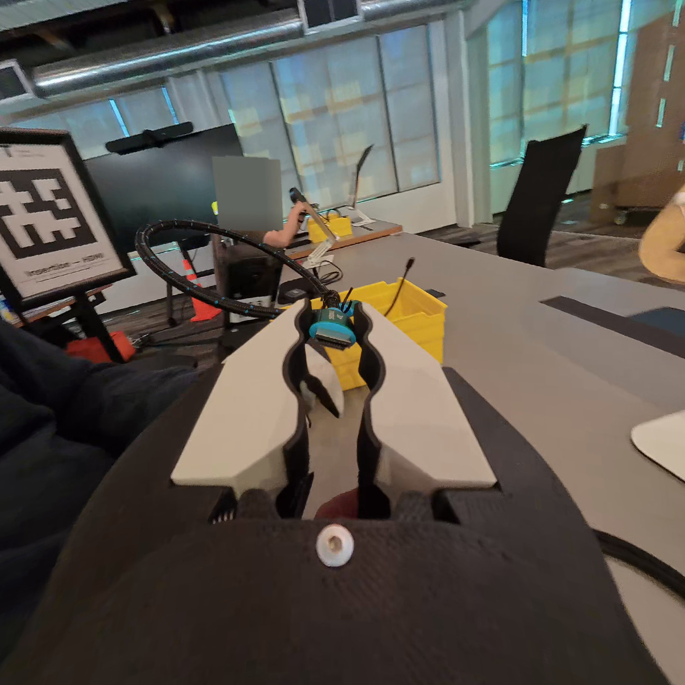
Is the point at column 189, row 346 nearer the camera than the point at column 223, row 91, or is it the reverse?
The point at column 189, row 346 is in front.
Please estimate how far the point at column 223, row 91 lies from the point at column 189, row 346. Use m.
Looks like 3.71 metres.
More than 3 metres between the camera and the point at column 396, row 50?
Yes
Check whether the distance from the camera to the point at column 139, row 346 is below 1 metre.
No
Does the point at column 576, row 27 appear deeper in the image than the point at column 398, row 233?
Yes
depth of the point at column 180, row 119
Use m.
Around 3.98 metres.
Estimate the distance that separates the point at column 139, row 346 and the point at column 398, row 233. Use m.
My estimate is 2.79 metres.
